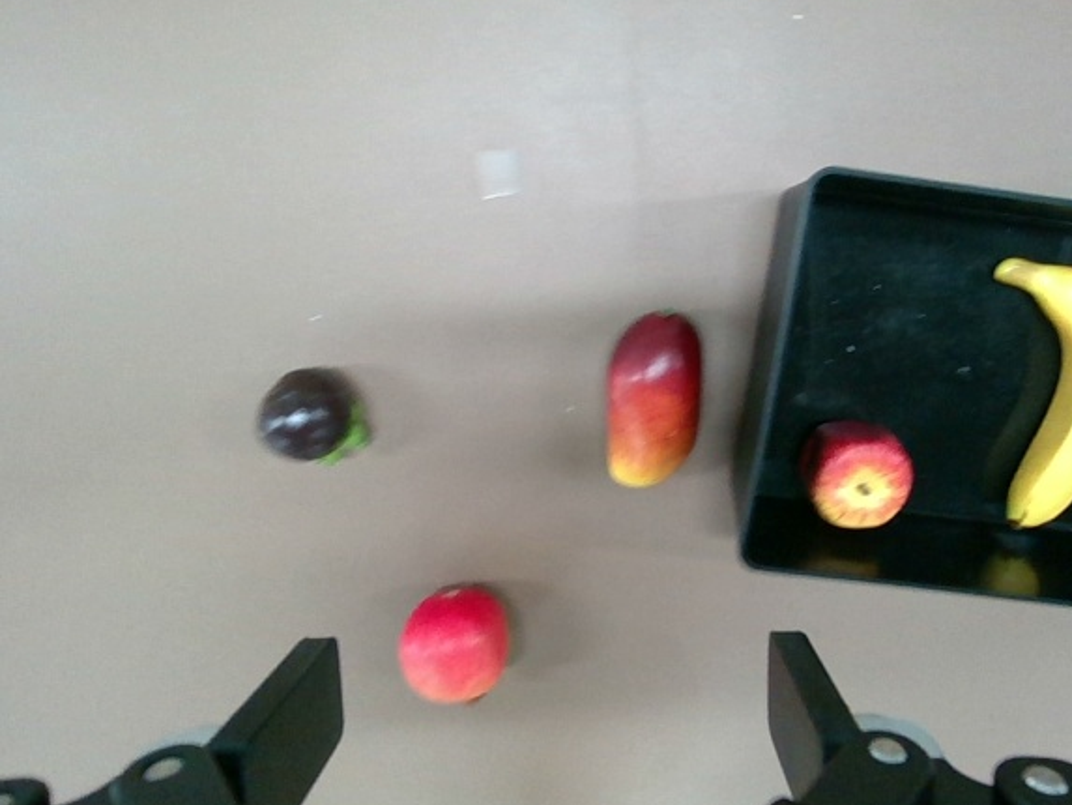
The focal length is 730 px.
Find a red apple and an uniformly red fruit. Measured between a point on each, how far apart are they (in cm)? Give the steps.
Red apple: at (854, 463), depth ≈ 47.2 cm
Uniformly red fruit: at (455, 641), depth ≈ 50.4 cm
Difference across the image ≈ 29.6 cm
Depth difference = 50.4 - 47.2 = 3.2 cm
Distance = sqrt(difference across the image^2 + depth difference^2) = sqrt(29.6^2 + 3.2^2) = 29.8 cm
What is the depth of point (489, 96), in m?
0.469
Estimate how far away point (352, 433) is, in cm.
49.8
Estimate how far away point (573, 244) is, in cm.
49.3
